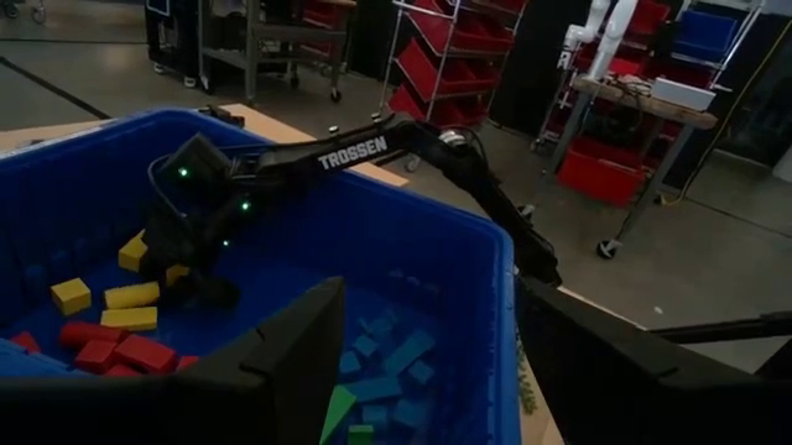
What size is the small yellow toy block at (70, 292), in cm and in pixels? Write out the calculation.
True size: about 4.2 cm
Endpoints: (67, 280), (77, 312)
Size in the image = sqrt((77 - 67)^2 + (312 - 280)^2) = 34 px
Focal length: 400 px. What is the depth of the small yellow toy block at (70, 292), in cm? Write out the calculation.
Distance from the camera = focal length * true size / size in the image = 400 * 4.2 / 34 = 49.4 cm
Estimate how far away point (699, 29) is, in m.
3.355
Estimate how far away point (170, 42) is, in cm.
345.7
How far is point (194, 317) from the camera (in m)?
0.559
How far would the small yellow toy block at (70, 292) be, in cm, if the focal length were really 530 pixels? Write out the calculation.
Distance from the camera = focal length * true size / size in the image = 530 * 4.2 / 34 = 65.5 cm
